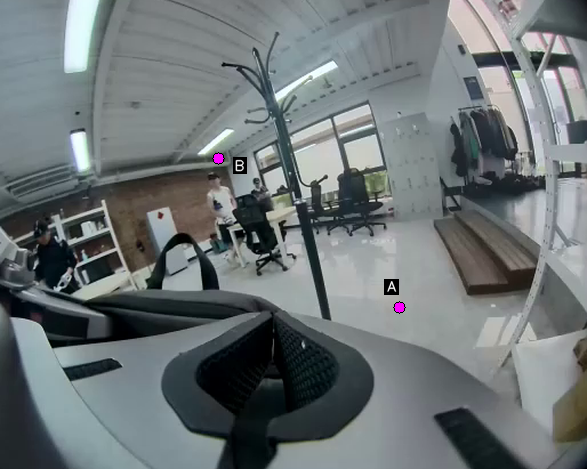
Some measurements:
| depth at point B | 4.70 metres |
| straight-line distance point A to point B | 5.51 metres |
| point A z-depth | 1.19 metres |
